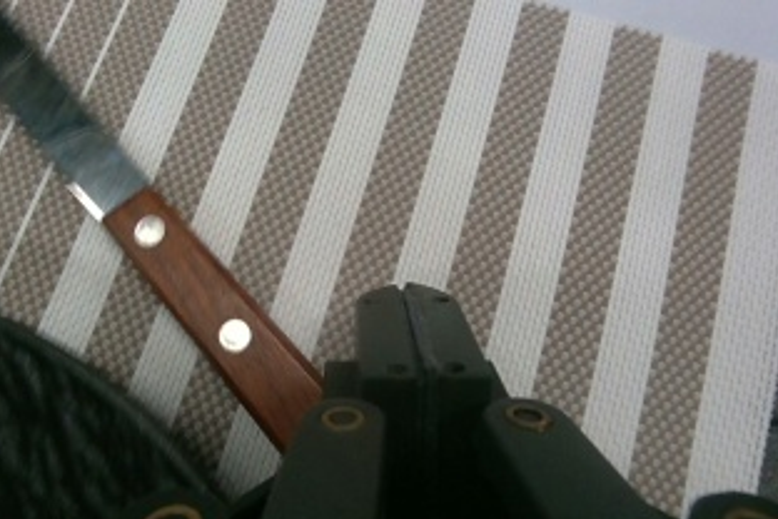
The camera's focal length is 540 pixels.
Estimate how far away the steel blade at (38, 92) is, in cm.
12.1
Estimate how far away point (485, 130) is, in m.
0.122
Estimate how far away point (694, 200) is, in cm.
11.9
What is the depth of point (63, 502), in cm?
8.9
